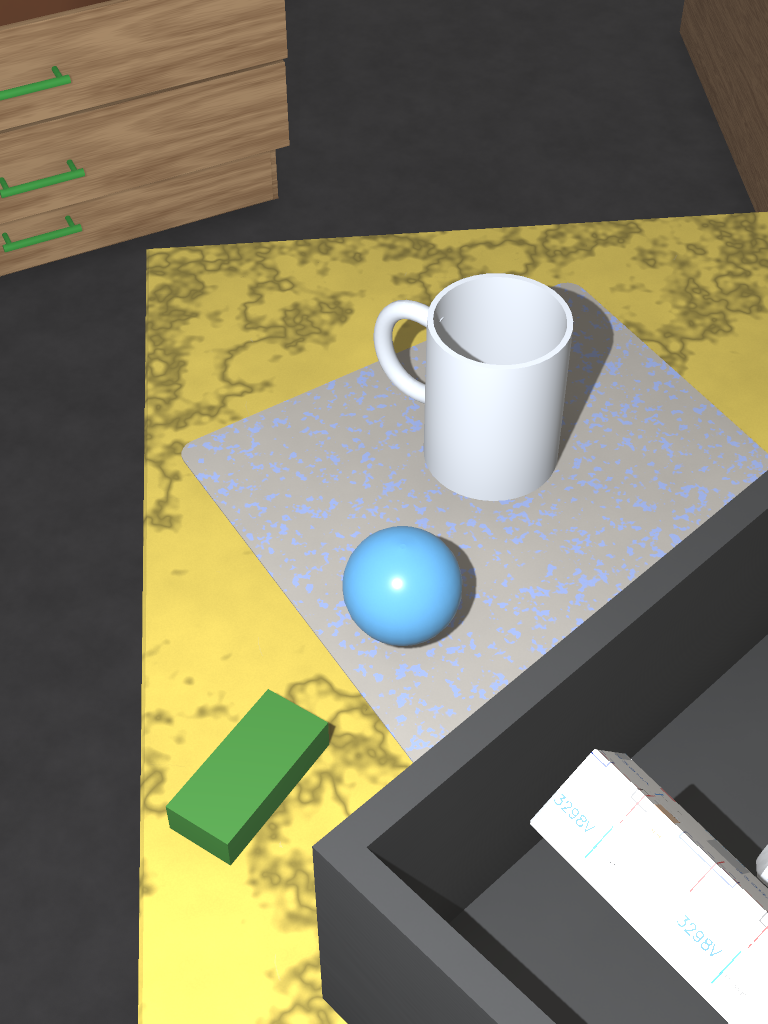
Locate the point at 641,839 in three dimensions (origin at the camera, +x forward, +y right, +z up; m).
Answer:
(0.515, 0.086, -0.109)

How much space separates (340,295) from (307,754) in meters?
0.331

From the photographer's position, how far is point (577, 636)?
1.959ft

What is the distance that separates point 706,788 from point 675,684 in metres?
0.049

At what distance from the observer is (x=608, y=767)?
52.3 centimetres

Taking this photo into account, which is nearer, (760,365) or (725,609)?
(725,609)

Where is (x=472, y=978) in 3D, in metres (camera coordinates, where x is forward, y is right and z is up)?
(0.503, 0.029, -0.152)

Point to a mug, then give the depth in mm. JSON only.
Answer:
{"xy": [483, 404], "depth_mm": 757}

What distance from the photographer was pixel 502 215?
2.345 meters

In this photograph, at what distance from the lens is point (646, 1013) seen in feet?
2.025

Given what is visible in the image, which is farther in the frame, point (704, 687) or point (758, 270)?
point (758, 270)

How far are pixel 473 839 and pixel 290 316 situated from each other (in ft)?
1.296

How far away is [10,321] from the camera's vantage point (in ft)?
7.160

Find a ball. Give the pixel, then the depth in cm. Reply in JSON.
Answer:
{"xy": [402, 585], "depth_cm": 70.3}

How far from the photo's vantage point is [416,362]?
0.878 m

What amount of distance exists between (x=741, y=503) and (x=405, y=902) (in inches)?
9.09

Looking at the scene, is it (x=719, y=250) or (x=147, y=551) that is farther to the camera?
(x=719, y=250)

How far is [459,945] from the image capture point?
0.511 metres

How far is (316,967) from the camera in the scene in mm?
634
